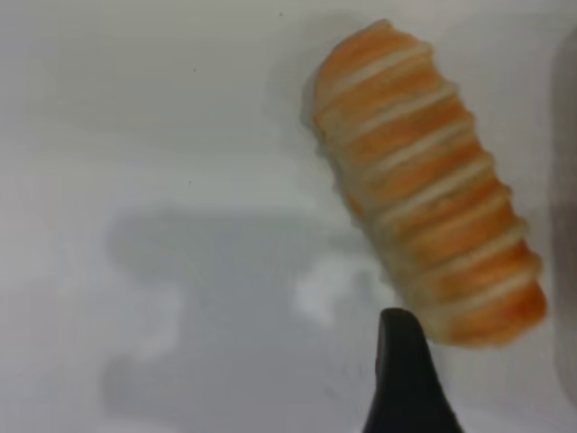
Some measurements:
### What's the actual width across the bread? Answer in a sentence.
The bread is roughly 64 millimetres across.

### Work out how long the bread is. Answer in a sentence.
End to end, the bread spans about 143 millimetres.

